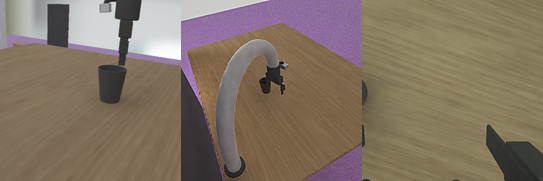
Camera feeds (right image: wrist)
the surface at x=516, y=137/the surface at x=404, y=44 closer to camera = the surface at x=404, y=44
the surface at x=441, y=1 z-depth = 197 mm
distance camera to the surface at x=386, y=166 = 223 mm
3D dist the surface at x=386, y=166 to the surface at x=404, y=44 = 167 mm
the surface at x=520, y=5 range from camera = 206 mm
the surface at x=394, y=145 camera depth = 220 mm
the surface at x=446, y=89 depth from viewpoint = 214 mm
